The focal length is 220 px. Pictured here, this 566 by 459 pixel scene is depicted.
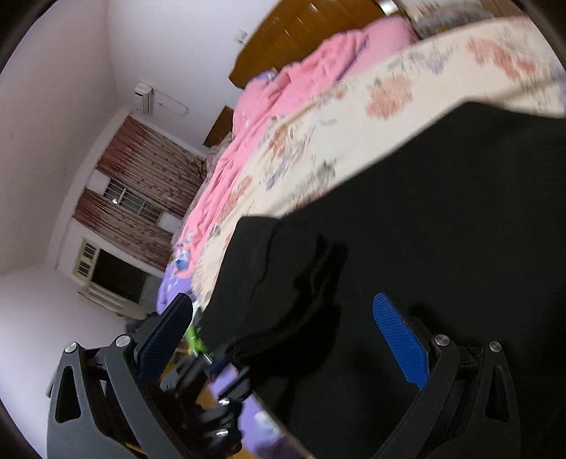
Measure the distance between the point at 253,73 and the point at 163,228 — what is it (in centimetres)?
323.5

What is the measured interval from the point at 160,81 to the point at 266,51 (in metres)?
1.961

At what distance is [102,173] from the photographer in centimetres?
304.3

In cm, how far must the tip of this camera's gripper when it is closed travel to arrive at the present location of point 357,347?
7.0

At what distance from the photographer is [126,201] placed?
337.5cm

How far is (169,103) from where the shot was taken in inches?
105.96

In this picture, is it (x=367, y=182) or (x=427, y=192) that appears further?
(x=367, y=182)

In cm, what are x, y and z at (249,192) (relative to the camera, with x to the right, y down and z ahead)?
(-8.5, -10.7, 53.3)

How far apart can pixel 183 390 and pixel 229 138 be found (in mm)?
3148

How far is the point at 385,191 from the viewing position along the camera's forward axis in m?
0.179

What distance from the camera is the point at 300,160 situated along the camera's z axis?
0.392m

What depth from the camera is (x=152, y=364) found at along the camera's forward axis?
61 mm

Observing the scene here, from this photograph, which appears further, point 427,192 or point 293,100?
point 293,100

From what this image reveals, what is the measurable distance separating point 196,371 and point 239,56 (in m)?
2.344

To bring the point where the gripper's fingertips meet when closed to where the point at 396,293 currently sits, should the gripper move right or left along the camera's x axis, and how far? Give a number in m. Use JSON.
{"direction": "right", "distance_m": 0.077}

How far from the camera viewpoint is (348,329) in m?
0.153

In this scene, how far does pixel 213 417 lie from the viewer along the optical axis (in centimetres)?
13.1

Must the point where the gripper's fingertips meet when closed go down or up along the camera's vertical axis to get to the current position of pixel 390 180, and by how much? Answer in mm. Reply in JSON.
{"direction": "up", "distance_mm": 87}

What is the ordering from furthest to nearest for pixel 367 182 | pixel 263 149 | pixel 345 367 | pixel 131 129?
pixel 131 129 → pixel 263 149 → pixel 367 182 → pixel 345 367

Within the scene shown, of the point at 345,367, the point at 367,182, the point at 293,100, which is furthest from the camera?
the point at 293,100

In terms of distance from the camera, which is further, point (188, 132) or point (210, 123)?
point (188, 132)

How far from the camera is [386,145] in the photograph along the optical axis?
215 mm

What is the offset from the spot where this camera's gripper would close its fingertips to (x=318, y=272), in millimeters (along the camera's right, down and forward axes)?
(29, -4, 61)

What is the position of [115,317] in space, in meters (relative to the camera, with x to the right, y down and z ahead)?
(-2.659, 1.291, 2.522)

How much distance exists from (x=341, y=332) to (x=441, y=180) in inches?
5.57

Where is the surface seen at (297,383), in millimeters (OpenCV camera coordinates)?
(12, 130, 160)

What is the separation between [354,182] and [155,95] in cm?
388.8
